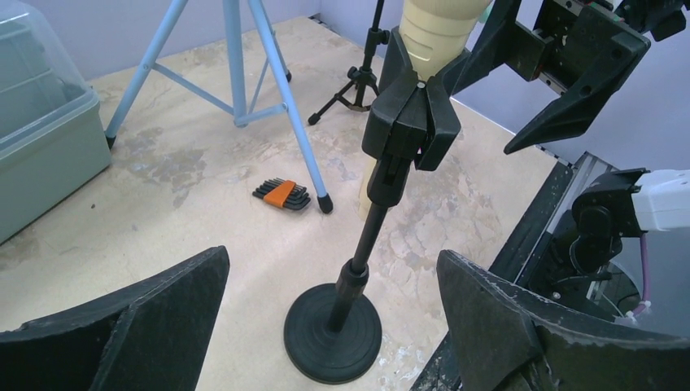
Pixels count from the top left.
which way does the black round-base holder at x=331, y=356 need to move to get to the tan microphone? left or right?
right
Going by the picture alone, is the tan microphone up or down from the black round-base holder at x=331, y=356? One word.
up
If the gripper moves 20 centimetres straight forward, do its fingertips undershoot the position level with the tan microphone? True or false?
False.
The tan microphone doesn't move, so does the black round-base holder at x=331, y=356 have to travel farther from the camera or closer to the camera to get to it?
closer
